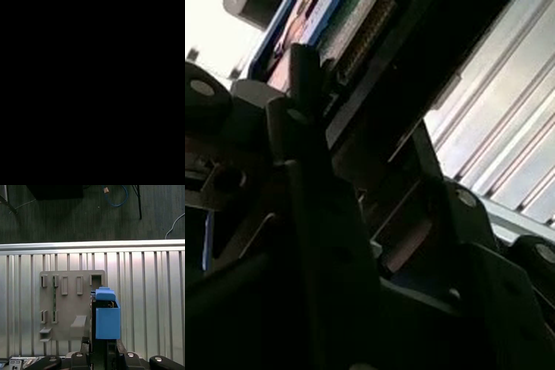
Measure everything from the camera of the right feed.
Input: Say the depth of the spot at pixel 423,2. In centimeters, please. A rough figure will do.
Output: 12 cm from the camera.
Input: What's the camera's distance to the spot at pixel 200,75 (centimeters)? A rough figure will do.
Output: 11 cm, roughly.
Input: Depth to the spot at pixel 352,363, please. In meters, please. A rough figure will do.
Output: About 0.07 m.
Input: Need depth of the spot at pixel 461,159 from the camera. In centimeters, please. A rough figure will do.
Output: Roughly 57 cm.
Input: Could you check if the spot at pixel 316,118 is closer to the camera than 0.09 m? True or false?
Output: false
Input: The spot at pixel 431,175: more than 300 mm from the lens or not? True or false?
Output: false
